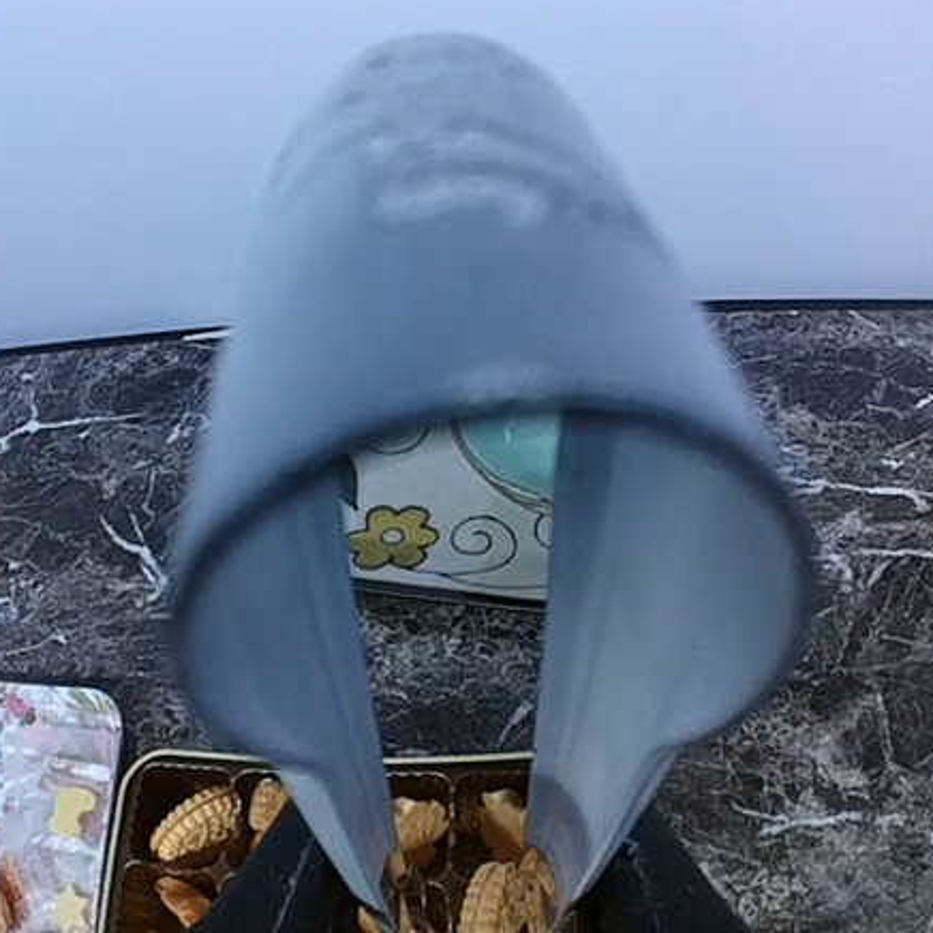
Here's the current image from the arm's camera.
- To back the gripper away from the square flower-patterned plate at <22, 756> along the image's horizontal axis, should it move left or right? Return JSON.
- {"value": "right"}
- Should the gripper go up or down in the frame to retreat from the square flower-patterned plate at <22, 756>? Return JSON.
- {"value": "up"}
